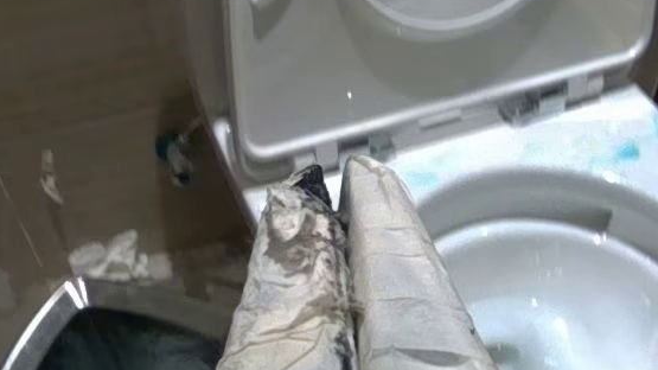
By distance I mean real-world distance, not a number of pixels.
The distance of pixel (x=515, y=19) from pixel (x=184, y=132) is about 53.1 cm.
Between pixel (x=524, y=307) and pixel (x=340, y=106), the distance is 26.4 cm.
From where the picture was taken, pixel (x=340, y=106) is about 67.7 cm away.
